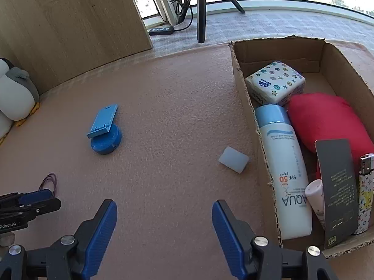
How far should the jaws open to grab the small translucent white block @ (234, 159) in cm? Reply in plain English. -> I'd put it at 2.2 centimeters.
From the camera, how far is the patterned tissue pack @ (276, 83) in cm? Reply in plain English. -> Looks like 19.4 centimeters.
How far is the red pouch @ (326, 122) from where the picture was taken in cm? Reply in plain English. -> The red pouch @ (326, 122) sits about 13.6 centimeters away.
closer to camera: the wooden panel @ (60, 13) or the white AQUA sunscreen bottle @ (285, 174)? Reply in plain English. -> The white AQUA sunscreen bottle, by the look of it.
